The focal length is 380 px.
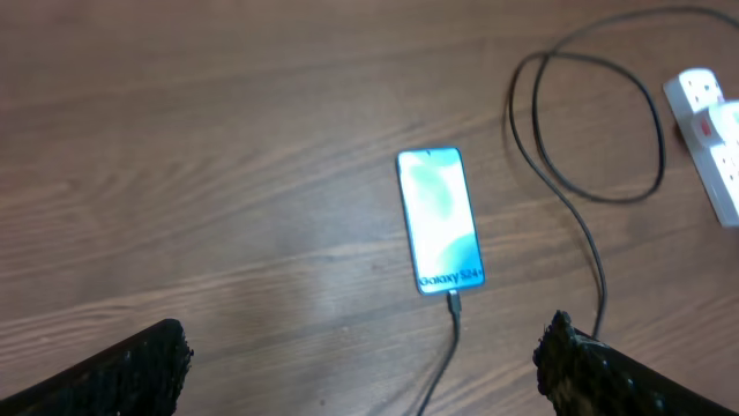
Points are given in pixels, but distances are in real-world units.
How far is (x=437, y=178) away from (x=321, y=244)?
0.147m

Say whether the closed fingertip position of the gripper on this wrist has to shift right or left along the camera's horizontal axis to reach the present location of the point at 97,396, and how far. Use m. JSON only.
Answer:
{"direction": "left", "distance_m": 0.048}

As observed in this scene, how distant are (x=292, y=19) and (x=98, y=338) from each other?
1.283 feet

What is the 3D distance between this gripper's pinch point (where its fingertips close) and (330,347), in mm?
302

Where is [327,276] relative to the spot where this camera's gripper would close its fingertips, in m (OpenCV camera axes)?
(-0.044, 0.037, 0.293)

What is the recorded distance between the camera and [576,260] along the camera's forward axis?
1.436 feet

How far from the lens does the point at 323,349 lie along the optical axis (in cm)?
37.4

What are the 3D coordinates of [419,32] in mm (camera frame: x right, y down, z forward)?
(61, -218, 464)

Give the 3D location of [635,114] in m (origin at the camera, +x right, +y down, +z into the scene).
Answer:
(0.352, -0.124, 0.493)

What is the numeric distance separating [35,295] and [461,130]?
464mm

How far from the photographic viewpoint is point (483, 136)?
0.449 metres

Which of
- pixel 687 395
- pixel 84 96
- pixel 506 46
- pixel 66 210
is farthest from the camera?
pixel 506 46

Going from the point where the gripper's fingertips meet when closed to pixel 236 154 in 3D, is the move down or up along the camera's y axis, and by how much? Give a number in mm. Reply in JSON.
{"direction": "up", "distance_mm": 91}

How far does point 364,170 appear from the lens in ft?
1.369

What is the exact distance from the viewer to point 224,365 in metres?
0.357

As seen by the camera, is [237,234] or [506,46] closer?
[237,234]

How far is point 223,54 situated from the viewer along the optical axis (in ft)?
1.371

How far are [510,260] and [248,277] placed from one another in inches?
11.25

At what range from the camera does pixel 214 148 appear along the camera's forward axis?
0.396 metres

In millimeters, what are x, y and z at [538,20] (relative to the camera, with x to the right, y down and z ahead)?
(225, -252, 497)

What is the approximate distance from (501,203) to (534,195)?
0.144 ft

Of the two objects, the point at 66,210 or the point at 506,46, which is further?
the point at 506,46

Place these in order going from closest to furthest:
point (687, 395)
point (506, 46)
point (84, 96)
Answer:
point (687, 395)
point (84, 96)
point (506, 46)

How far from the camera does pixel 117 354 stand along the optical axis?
0.073 metres

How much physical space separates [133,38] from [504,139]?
1.428ft

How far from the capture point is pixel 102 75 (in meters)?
0.392

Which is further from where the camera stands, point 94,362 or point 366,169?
point 366,169
